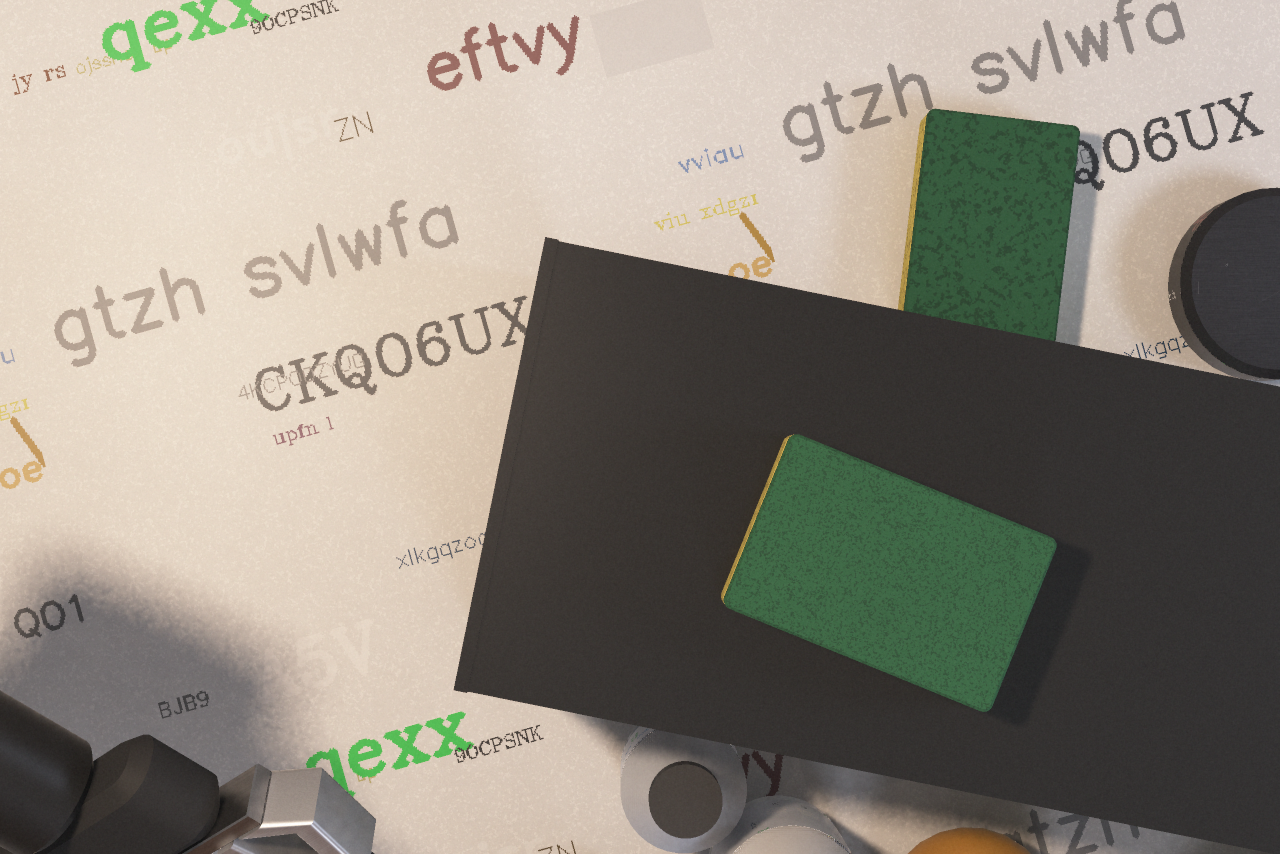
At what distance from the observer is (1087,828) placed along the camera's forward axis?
118.7 cm

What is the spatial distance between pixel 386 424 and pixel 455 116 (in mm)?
144

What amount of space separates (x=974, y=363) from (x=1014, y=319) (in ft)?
0.65

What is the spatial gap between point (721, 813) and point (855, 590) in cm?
18.6

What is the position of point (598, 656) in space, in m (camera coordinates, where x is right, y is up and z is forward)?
(-0.015, -0.084, 0.962)

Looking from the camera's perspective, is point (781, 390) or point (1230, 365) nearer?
point (781, 390)

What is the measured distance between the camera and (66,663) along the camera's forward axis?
118.5 centimetres

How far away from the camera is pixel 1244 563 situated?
964 millimetres

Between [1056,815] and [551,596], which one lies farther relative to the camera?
[1056,815]

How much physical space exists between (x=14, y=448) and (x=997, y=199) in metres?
0.46

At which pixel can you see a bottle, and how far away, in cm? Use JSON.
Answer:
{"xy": [681, 789], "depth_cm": 106.0}

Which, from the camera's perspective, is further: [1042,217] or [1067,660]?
[1042,217]

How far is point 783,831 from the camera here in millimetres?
1070

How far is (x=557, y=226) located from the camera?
1.19 meters

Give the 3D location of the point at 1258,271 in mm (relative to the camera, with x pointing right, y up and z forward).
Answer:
(273, 69, 1156)

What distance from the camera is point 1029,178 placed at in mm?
1158

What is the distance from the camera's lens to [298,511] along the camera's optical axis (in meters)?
1.19

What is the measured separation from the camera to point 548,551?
96.2cm
